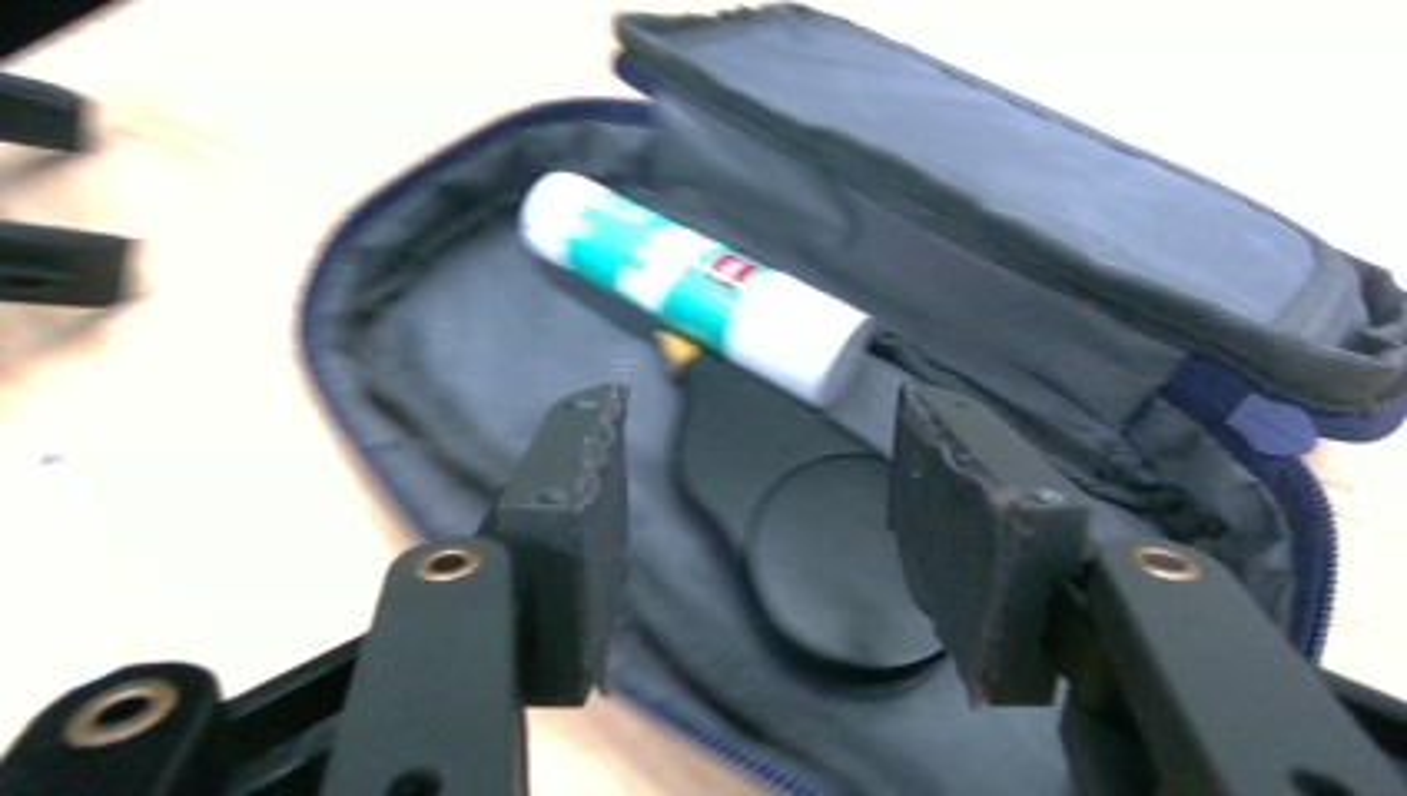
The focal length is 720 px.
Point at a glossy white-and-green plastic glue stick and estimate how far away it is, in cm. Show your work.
Position in the image: (698, 283)
Endpoints: (666, 326), (709, 240)
Size in pixels = √((709 − 666)² + (326 − 240)²) = 96 px
Real size ≈ 2.4 cm
Depth = focal length × real size ÷ size in pixels = 720 × 2.4 ÷ 96 = 18.0 cm
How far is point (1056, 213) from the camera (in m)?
0.160
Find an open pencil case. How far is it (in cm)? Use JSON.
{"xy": [1030, 200], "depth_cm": 16.3}
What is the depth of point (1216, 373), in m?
0.138
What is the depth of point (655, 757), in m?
0.151
